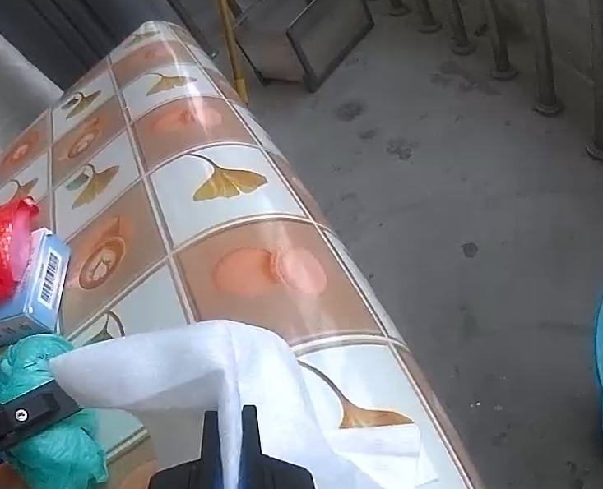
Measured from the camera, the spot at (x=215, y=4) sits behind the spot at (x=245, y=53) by 0.21 m.
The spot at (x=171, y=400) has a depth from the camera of 0.13 m.
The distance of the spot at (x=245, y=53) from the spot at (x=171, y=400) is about 1.26 m.
